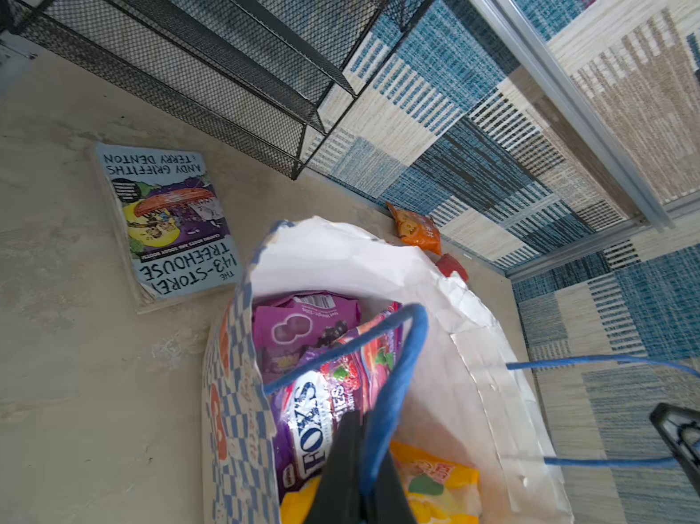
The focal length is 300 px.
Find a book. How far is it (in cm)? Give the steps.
Pixel: (174, 237)
Opposite edges: (151, 149), (191, 296)
Span in pixels = √((191 − 151)² + (296 − 149)²) = 152 px
Physical span ≈ 19.8 cm
Depth = focal length × physical span / span in pixels = 300 × 19.8 / 152 = 39.1 cm
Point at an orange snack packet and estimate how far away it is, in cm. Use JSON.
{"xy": [416, 227], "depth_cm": 66.0}
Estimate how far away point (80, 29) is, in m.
0.373
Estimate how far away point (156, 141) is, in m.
0.439
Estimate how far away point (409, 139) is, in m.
0.580
